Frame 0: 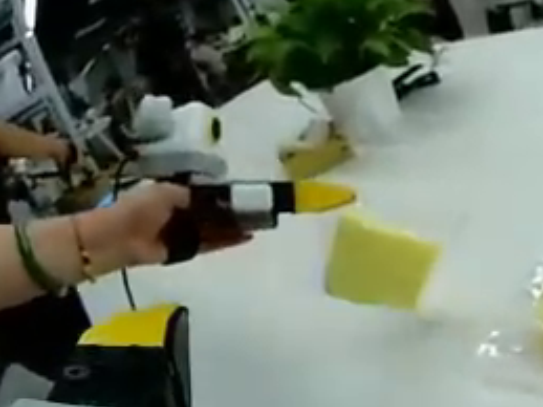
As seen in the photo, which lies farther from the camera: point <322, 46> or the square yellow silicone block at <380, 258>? Point <322, 46>.
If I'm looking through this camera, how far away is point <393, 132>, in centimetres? Approx. 81.6 cm.
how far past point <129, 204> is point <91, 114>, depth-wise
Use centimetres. Approx. 516.2 cm.
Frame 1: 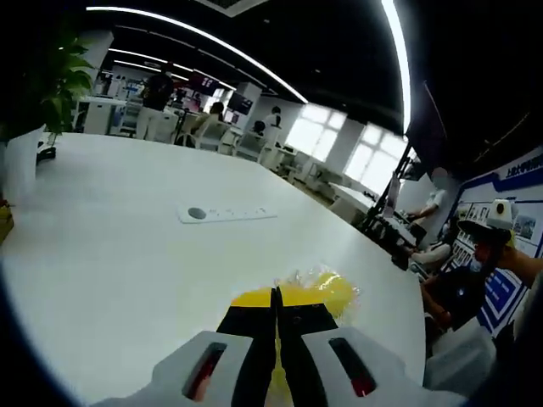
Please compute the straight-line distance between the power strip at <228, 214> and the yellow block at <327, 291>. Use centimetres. Approx. 27.4 cm.
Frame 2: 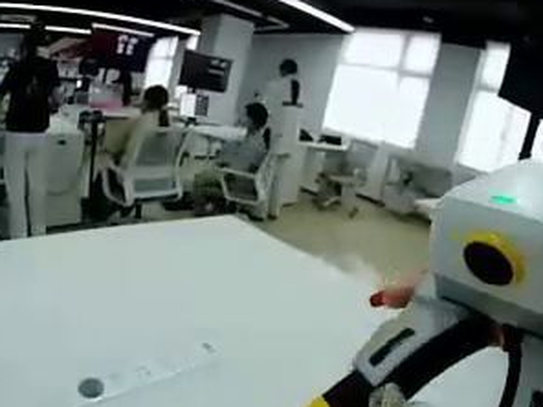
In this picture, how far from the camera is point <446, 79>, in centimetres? Approx. 472.1 cm.
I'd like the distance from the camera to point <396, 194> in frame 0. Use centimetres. Approx. 62.8 cm.
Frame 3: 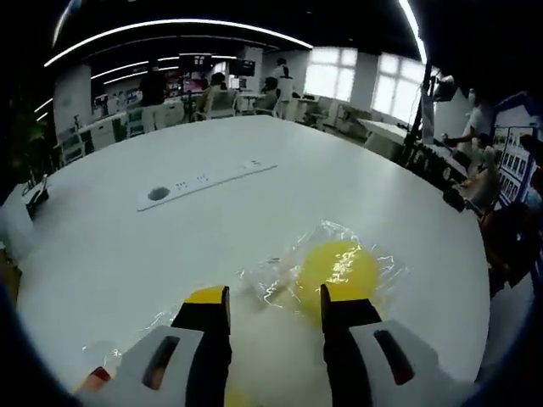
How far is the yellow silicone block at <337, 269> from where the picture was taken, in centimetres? Approx. 14.2 cm.
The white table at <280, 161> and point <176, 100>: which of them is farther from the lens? Point <176, 100>.
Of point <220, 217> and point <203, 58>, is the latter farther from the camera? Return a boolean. True
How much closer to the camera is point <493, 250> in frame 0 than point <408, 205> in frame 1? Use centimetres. 320.7 cm.
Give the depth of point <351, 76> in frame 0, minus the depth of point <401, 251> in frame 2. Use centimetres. -288.3 cm.
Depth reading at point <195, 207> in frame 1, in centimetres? Approx. 37.2 cm.
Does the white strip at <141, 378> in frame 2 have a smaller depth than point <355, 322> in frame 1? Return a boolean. False
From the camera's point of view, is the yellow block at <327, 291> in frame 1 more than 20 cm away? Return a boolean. True
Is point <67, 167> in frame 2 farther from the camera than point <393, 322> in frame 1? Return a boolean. True
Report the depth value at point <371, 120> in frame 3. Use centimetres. Approx. 373.6 cm.
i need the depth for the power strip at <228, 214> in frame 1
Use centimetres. Approx. 41.1 cm.
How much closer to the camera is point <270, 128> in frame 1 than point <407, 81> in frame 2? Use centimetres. 174.7 cm.
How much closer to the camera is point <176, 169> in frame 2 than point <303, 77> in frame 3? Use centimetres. 159.8 cm.
